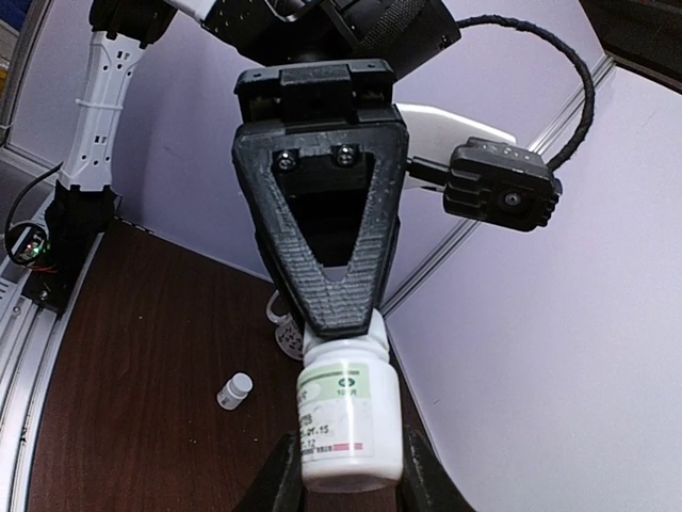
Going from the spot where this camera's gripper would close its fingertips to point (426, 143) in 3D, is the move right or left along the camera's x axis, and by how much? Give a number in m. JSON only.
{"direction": "right", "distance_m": 0.036}

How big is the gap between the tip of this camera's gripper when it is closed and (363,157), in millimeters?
94

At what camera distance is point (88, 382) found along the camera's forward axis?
1.140ft

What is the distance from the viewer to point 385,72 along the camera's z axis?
12.8 cm

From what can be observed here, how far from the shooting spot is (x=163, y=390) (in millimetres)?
417

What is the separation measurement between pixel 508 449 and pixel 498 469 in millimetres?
47

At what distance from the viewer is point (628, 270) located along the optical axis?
1.770 ft

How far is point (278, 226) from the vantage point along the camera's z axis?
10.8 centimetres

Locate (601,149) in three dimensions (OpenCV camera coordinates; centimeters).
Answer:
(57.8, -23.3, 65.4)

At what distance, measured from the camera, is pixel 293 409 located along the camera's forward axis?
21.50 inches

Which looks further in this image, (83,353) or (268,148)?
(83,353)

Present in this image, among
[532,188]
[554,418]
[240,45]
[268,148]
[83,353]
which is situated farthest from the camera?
[554,418]

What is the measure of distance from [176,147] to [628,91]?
3.305ft

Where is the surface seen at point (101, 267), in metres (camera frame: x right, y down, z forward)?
(-0.387, 0.022, 0.484)

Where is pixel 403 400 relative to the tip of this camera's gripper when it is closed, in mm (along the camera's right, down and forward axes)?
(126, 274, 666)

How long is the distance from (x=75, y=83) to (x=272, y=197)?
626 millimetres

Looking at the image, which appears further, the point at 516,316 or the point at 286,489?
the point at 516,316

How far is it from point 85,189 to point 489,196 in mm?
440

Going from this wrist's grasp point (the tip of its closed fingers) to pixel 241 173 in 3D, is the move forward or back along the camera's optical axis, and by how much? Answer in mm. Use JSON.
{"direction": "forward", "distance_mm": 27}

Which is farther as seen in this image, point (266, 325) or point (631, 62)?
point (631, 62)

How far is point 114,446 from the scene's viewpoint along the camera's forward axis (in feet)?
1.031

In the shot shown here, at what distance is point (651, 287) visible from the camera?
492 millimetres

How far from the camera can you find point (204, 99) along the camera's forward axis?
0.558 m

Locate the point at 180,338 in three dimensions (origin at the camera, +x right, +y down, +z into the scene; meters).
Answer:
(-0.253, 0.130, 0.503)

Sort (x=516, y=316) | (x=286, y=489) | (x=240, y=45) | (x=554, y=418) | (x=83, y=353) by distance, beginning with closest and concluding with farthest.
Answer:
(x=286, y=489) < (x=240, y=45) < (x=83, y=353) < (x=554, y=418) < (x=516, y=316)

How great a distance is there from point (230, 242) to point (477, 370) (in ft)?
1.979

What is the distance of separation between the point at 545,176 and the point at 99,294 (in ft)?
1.819
